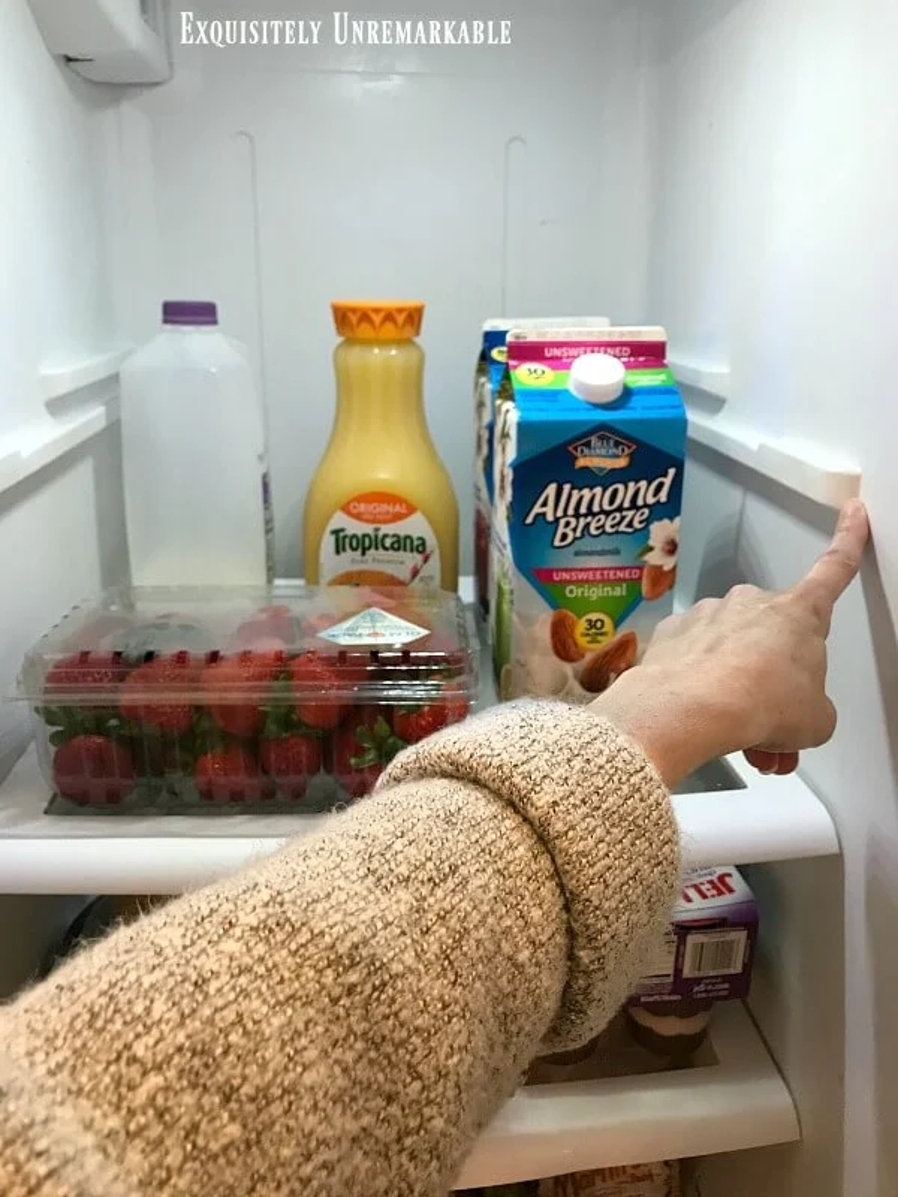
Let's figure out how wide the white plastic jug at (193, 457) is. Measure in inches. 3.6in
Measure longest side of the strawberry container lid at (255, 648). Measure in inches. 9.6in
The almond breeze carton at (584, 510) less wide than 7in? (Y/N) Y
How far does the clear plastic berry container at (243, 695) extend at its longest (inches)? 9.2in
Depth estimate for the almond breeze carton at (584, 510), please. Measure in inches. 34.0in
